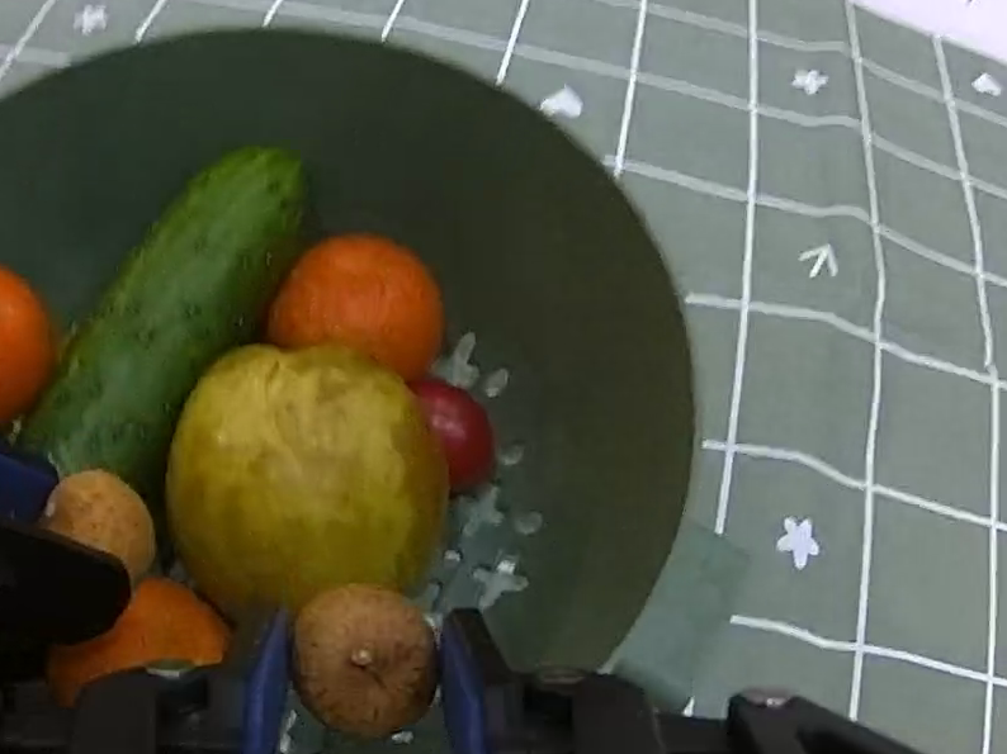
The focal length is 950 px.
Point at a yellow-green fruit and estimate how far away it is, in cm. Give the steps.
Position in the image: (307, 469)
Edge pixels: (166, 490), (443, 460)
Apparent size = √((443 − 166)² + (490 − 460)²) = 279 px
Actual size ≈ 6.1 cm
Distance = focal length × actual size ÷ apparent size = 950 × 6.1 ÷ 279 = 20.8 cm
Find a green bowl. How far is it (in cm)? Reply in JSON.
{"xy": [554, 275], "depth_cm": 22.6}
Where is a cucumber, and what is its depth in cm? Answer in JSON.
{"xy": [202, 275], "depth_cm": 22.6}
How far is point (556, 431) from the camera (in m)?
0.233
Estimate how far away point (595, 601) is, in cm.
18.3
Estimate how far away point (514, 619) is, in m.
0.224
